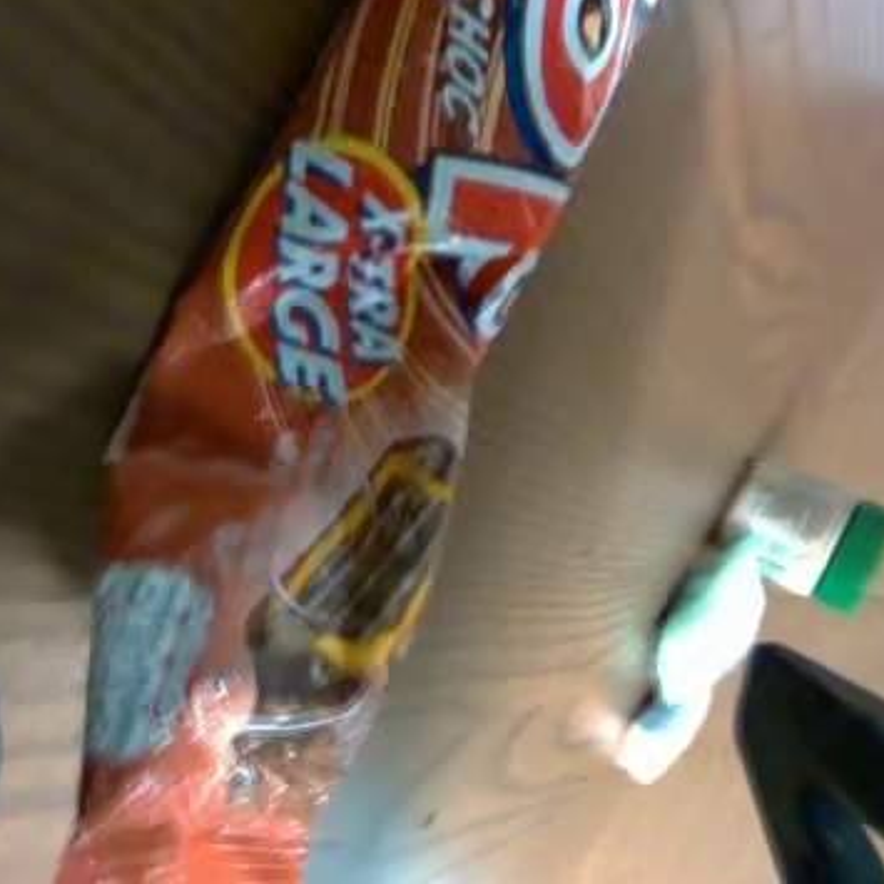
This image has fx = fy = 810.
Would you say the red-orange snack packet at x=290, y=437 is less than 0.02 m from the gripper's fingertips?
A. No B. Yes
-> A
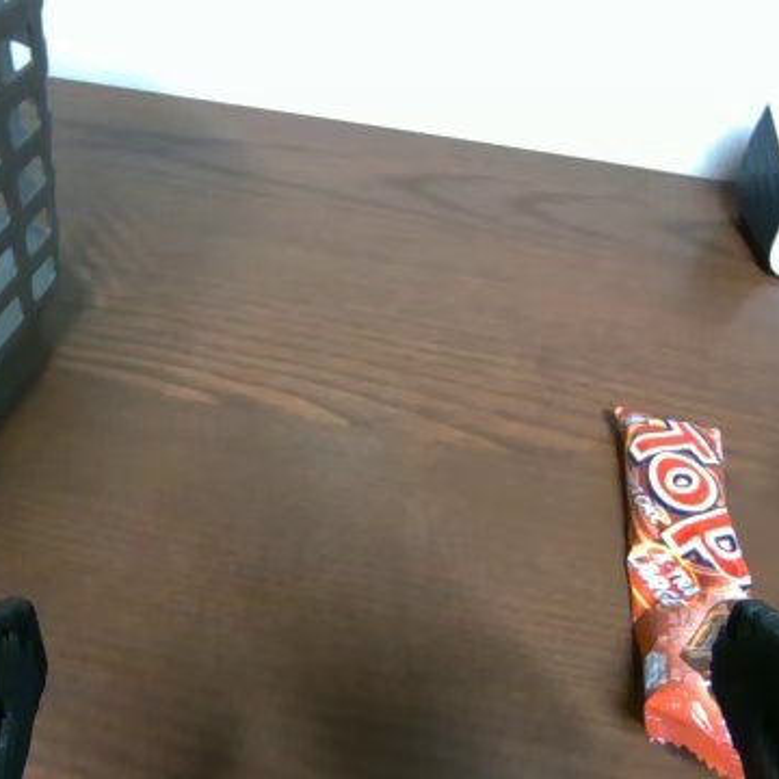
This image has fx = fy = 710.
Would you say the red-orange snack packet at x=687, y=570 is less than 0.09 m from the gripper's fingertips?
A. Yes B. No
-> B
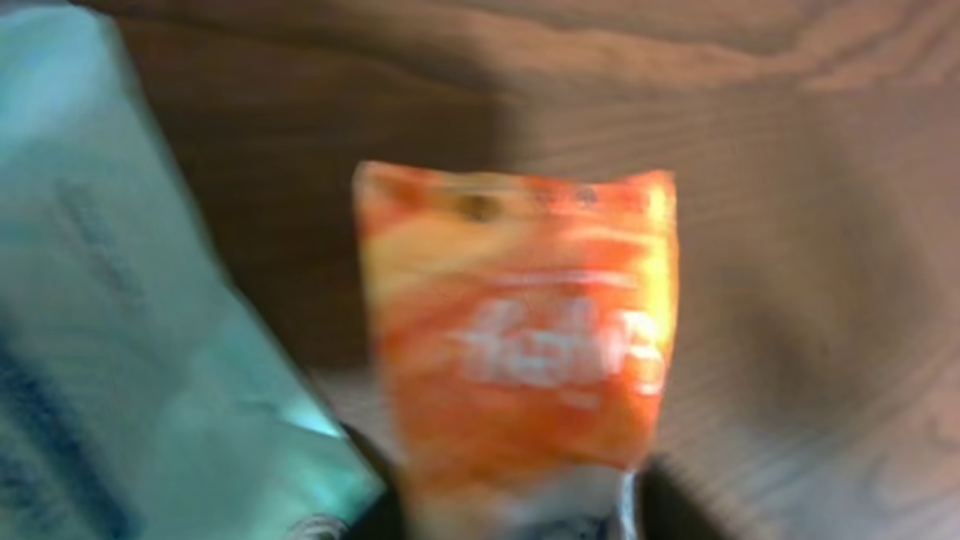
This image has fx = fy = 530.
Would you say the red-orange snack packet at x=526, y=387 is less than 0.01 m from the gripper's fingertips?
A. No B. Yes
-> A
